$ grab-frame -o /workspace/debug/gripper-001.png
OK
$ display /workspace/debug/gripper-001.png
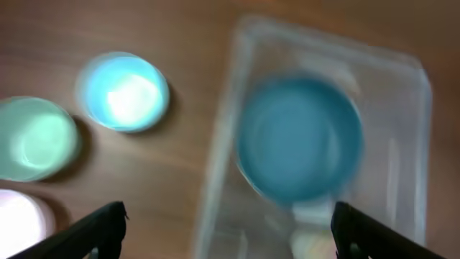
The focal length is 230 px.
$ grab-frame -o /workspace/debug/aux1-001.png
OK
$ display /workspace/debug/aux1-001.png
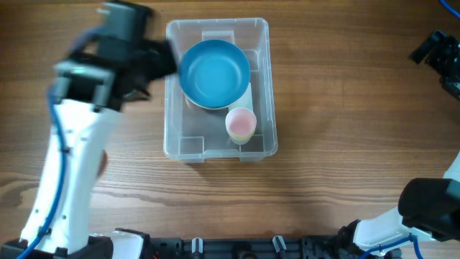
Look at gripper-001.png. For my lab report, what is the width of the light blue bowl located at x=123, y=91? 16.1 centimeters
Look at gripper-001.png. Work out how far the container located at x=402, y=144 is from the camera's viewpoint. I'd say 45.6 centimeters.
